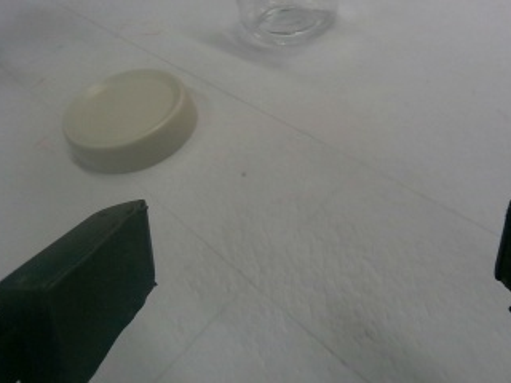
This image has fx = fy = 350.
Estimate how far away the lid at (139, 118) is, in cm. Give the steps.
Real size ≈ 7.9 cm
Opposite edges: (68, 142), (192, 101)
Size in the image = sqrt((192 - 68)^2 + (142 - 101)^2) = 131 px
Distance from the camera = focal length * real size / size in the image = 350 * 7.9 / 131 = 21.1 cm
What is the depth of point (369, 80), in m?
0.248
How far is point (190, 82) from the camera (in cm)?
26.9
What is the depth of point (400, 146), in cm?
20.7
